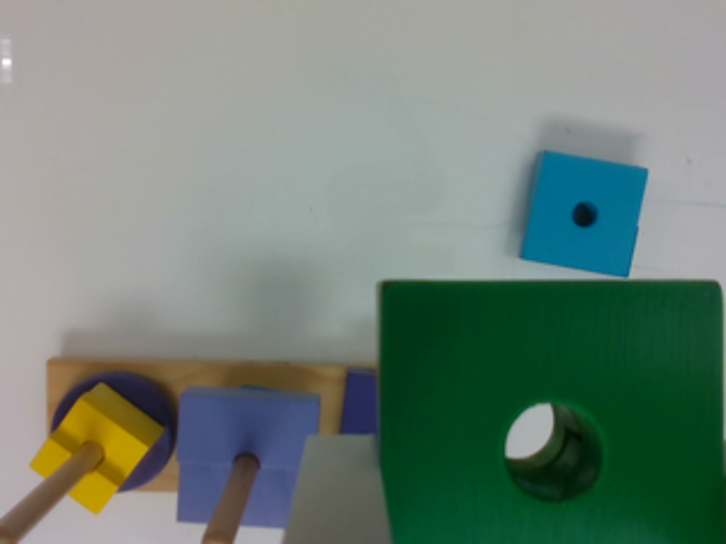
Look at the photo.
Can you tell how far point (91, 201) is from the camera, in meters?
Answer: 0.470m
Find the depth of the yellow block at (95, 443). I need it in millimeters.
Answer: 412mm
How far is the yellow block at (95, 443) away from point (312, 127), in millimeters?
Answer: 236mm
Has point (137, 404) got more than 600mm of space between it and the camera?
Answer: No
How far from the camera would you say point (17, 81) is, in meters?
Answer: 0.464m
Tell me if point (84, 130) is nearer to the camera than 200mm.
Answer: No
